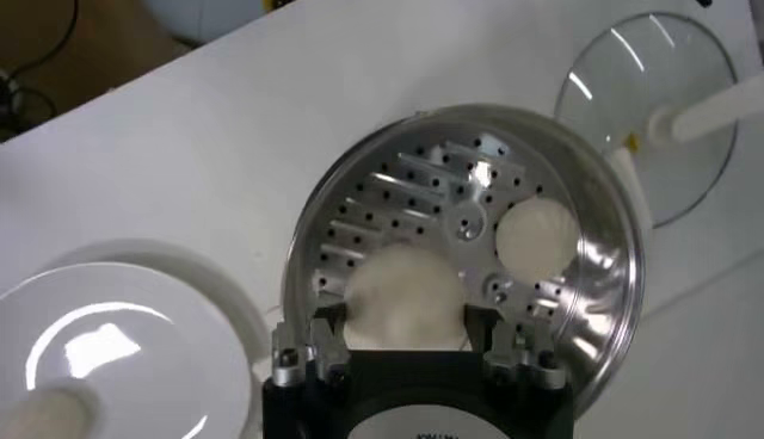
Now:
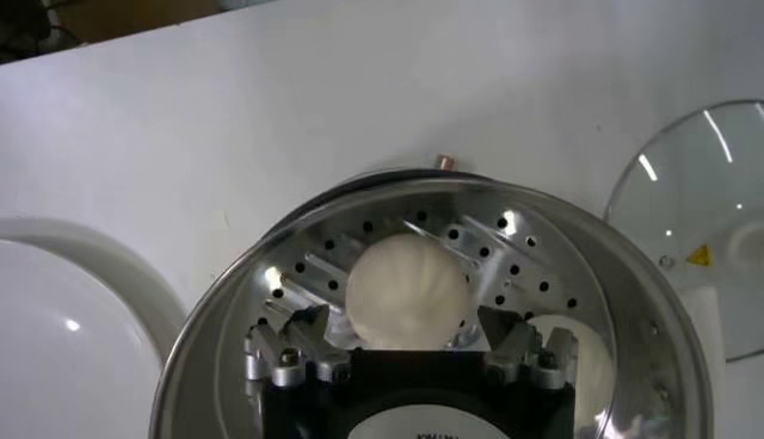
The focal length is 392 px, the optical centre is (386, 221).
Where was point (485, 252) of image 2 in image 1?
[470, 166]
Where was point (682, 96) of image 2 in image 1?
[589, 22]
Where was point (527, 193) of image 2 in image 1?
[489, 108]
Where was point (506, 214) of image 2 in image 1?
[479, 135]
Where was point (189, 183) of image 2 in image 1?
[221, 182]
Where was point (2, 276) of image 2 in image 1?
[91, 294]
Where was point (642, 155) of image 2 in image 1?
[572, 73]
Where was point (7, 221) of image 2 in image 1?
[81, 250]
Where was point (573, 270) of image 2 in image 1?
[534, 164]
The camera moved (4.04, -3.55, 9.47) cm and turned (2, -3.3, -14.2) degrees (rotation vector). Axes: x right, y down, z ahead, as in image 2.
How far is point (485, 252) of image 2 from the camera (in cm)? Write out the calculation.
Same point in image 1: (470, 166)
Lens distortion: small
Without the rotation = (470, 166) rotated by (-2, 3.3, 14.2) degrees = (503, 204)
Parallax in y = 204 - 252 = -48 px
Pixels from centre = 204 - 221 = -17 px
Depth = (focal length × move down - pixels from centre × move ahead) / parallax = (392 × (-3.55) - (-17) × 9.47) / (-48) = (-1391.6 - (-160.99)) / (-48) = -1230.61 / (-48) = 25.6 cm
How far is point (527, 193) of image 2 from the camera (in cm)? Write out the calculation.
Same point in image 1: (489, 108)
Lens distortion: small
Without the rotation = (489, 108) rotated by (-2, 3.3, 14.2) degrees = (536, 152)
Parallax in y = 152 - 193 = -41 px
Pixels from centre = 152 - 221 = -69 px
Depth = (focal length × move down - pixels from centre × move ahead) / parallax = (392 × (-3.55) - (-69) × 9.47) / (-41) = (-1391.6 - (-653.43)) / (-41) = -738.17 / (-41) = 18.0 cm
